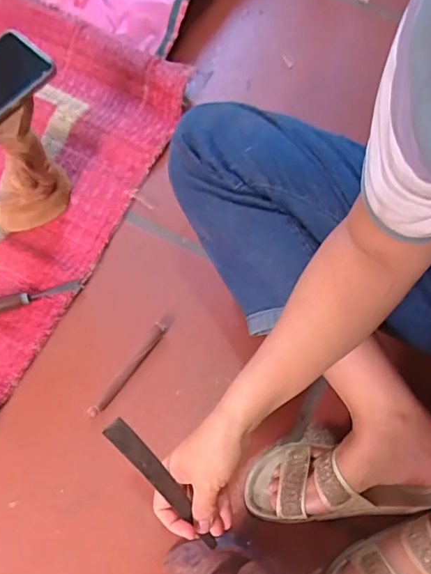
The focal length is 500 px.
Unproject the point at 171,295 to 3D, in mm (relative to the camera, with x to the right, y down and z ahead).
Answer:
(-58, 17, 688)

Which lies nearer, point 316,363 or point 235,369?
point 316,363

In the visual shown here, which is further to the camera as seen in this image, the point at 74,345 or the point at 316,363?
the point at 74,345

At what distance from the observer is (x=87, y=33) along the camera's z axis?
834mm

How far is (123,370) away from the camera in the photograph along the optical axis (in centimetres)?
63.8

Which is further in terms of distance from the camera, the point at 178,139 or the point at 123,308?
the point at 123,308

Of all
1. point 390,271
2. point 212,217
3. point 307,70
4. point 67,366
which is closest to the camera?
point 390,271

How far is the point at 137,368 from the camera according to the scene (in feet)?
2.102

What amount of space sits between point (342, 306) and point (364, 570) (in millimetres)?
300

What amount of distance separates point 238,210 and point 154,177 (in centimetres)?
28.2

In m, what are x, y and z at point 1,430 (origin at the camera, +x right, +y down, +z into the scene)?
(-0.264, 0.180, 0.605)

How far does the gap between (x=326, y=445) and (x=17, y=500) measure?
0.376 m

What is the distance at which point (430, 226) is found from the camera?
1.082 feet

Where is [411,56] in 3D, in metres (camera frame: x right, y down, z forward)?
(0.094, -0.106, 0.262)

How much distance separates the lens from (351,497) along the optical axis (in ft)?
1.612

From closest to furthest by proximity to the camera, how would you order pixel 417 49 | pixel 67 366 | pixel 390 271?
pixel 417 49
pixel 390 271
pixel 67 366

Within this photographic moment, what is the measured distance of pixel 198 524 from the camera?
440mm

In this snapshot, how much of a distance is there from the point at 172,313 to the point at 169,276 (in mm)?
54

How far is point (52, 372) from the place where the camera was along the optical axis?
0.630 m

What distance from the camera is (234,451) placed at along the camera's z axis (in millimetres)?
422

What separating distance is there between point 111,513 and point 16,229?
15.96 inches

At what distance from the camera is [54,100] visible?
79.9 cm

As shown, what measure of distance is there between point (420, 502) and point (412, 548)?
0.196ft
